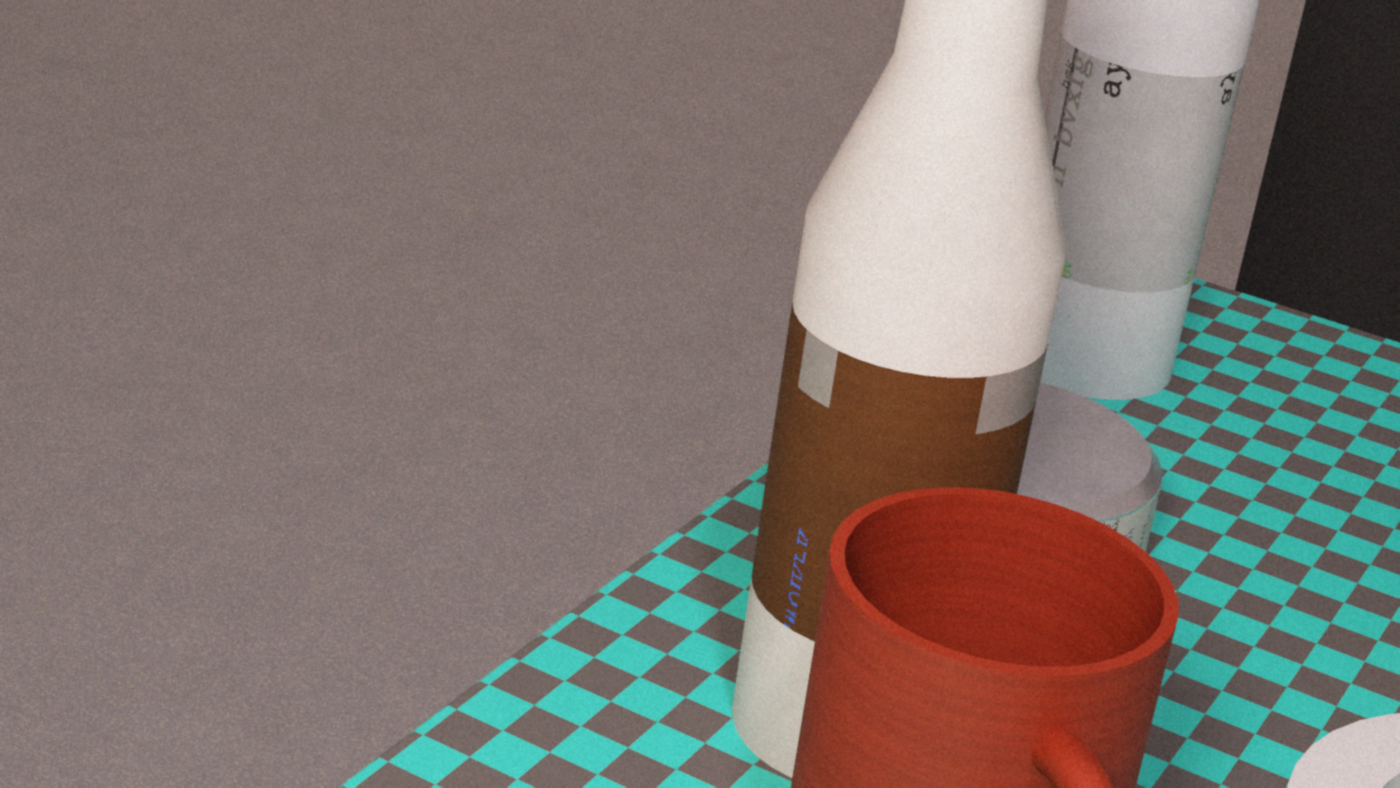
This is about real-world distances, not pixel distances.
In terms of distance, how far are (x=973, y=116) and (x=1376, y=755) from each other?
0.633 ft

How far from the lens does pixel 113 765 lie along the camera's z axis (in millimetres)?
2009

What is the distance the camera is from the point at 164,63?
3.570 m

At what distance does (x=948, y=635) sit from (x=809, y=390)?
0.064 meters

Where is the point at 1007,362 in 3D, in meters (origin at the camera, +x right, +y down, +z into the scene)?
(0.069, -0.007, 0.513)

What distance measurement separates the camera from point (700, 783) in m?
0.557

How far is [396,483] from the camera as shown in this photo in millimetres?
2502

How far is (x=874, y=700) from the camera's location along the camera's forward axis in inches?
18.05

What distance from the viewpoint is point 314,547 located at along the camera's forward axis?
236.6 centimetres

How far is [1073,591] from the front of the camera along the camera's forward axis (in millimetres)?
506

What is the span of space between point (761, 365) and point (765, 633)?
2313 mm

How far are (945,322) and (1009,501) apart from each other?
4.2 centimetres

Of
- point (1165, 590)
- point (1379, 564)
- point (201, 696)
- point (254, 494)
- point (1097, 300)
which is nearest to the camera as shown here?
point (1165, 590)

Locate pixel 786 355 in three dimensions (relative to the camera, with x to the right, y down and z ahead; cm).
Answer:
(2.0, -0.9, 53.7)

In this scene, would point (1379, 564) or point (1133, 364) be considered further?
point (1133, 364)

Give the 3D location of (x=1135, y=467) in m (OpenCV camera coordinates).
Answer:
(0.124, 0.021, 0.656)

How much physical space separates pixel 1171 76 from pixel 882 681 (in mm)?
329

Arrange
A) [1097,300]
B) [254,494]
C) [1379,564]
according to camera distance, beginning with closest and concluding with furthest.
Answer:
[1379,564]
[1097,300]
[254,494]

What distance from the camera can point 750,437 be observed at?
2.693 m

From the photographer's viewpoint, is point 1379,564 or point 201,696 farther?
point 201,696

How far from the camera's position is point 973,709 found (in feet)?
1.467

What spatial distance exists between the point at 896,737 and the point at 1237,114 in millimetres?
3656
